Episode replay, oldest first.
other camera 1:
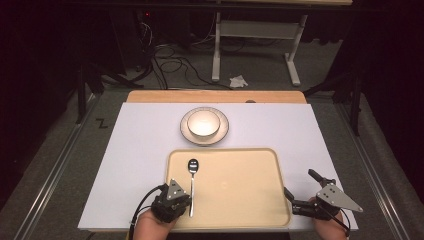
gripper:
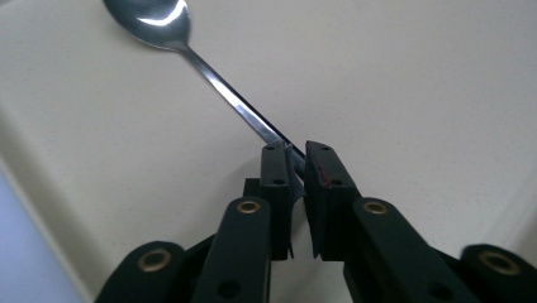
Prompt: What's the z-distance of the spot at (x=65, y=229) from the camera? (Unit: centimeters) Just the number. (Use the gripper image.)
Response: 10.6

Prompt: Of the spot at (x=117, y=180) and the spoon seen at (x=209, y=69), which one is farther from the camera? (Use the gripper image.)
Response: spoon seen at (x=209, y=69)

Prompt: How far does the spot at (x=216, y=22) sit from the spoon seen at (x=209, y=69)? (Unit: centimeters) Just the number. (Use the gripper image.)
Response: 3.3

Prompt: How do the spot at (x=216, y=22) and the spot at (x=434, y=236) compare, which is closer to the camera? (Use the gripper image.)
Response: spot at (x=434, y=236)

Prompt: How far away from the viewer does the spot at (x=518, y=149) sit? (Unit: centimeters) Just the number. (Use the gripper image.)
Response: 13.1

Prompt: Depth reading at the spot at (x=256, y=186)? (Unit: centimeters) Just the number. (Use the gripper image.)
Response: 8.7

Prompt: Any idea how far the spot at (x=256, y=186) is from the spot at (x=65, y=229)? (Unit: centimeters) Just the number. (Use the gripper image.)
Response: 8.0

